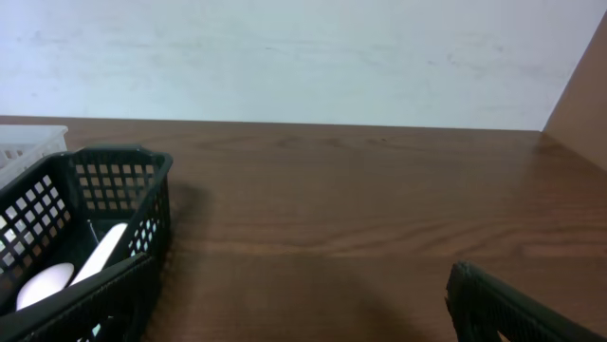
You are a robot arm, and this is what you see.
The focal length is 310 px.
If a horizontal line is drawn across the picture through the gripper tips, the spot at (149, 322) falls below it.
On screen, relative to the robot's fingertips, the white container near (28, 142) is higher.
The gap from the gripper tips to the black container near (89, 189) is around 34 cm.
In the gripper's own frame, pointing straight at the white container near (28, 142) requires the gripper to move down.
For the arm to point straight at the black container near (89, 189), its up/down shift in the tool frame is 9 cm down.
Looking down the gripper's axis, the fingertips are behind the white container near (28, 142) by 27 cm.
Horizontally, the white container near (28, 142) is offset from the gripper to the left.
